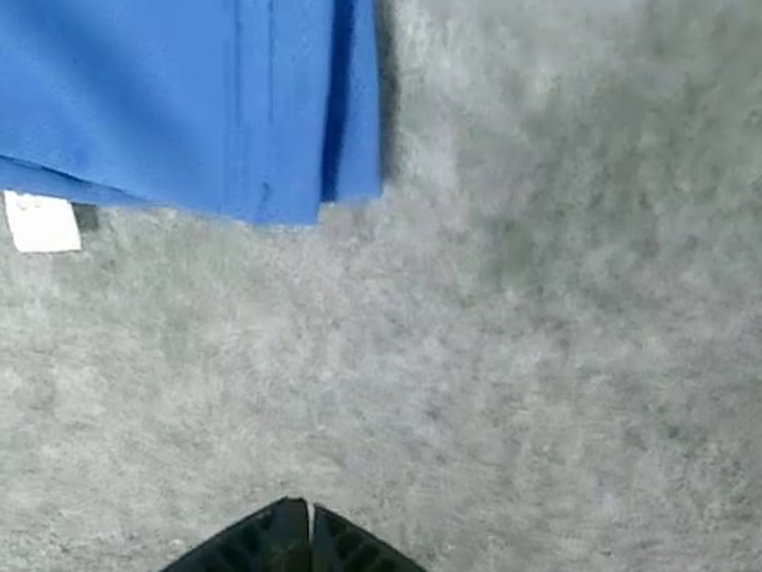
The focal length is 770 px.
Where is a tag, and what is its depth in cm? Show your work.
Location: (42, 222)
Edges: (7, 221), (76, 221)
Size in the image = 76 - 7 = 69 px
Physical size ≈ 1.6 cm
Distance = focal length × physical size / size in the image = 770 × 1.6 / 69 = 17.9 cm
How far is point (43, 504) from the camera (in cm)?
21.5
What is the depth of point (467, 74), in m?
0.15
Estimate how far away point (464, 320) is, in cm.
17.8
